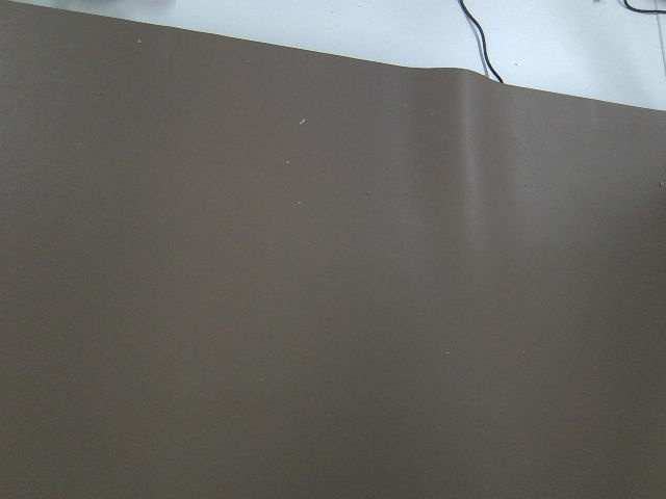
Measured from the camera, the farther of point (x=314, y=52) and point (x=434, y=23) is point (x=434, y=23).
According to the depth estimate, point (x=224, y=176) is 41.8 centimetres from the camera.
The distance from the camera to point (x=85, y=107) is 41.2 centimetres.
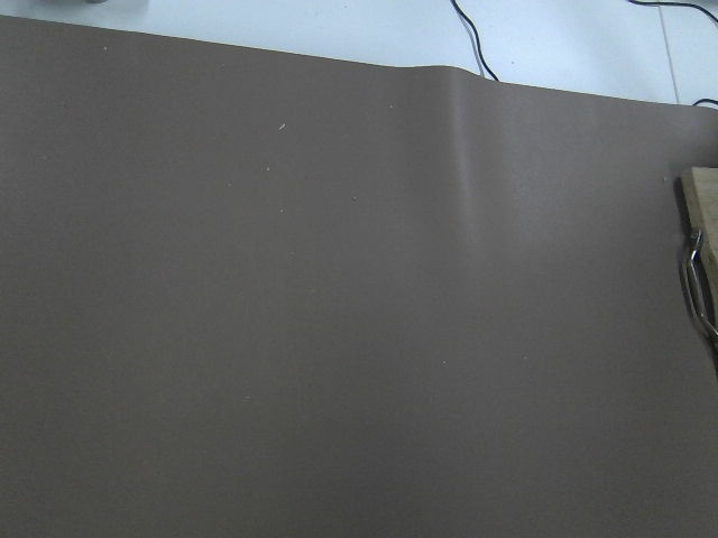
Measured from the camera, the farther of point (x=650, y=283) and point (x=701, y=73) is point (x=701, y=73).
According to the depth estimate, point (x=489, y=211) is 46.9 centimetres from the camera.
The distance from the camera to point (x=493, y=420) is 41.6 centimetres.
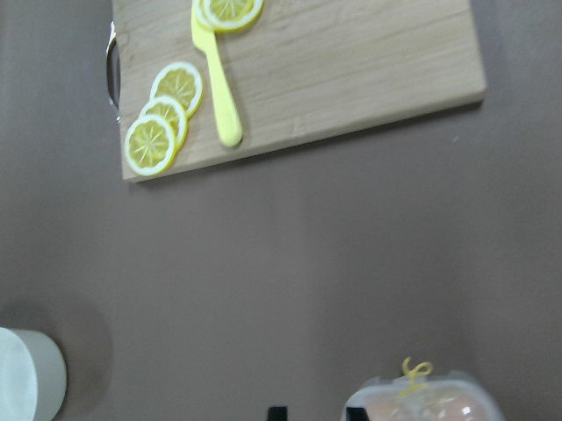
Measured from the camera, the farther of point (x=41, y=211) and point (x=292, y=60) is point (x=41, y=211).
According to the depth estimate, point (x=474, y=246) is 30.2 centimetres from the camera.
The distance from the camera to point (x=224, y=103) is 36.1 centimetres.
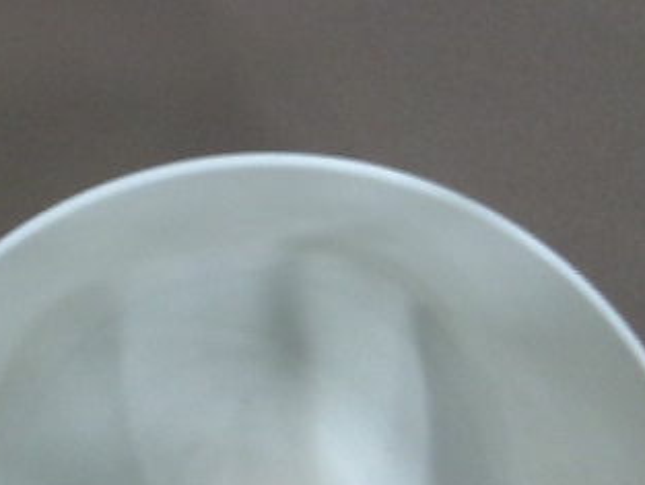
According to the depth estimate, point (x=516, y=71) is 17.6 centimetres from the camera.
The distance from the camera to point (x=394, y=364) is 16.8 centimetres.
